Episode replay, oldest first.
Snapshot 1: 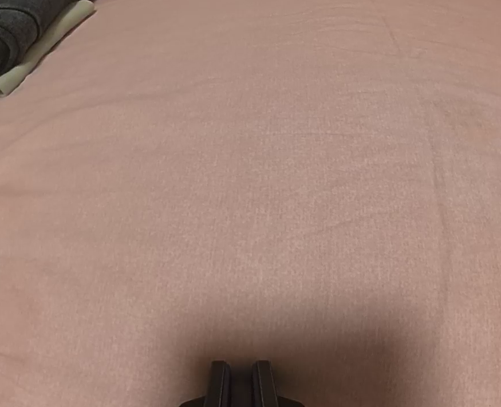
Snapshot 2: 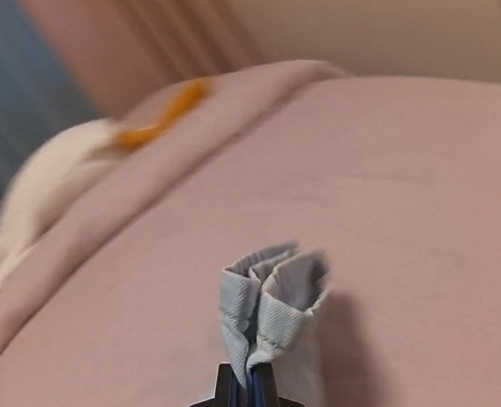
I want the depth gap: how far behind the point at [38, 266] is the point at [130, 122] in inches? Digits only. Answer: 17.1
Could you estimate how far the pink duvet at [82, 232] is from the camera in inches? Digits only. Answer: 25.1
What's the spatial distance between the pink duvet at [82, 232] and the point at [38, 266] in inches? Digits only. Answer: 4.7
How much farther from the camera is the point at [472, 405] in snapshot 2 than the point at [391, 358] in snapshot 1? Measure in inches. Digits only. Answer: 1.9
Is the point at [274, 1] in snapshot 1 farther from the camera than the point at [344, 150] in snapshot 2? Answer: no
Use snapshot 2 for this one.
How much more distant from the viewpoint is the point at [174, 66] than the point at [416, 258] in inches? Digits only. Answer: 47.5
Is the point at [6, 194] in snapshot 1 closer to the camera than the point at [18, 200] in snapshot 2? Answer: yes
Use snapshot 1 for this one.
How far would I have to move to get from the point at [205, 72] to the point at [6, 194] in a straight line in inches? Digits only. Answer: 5.8
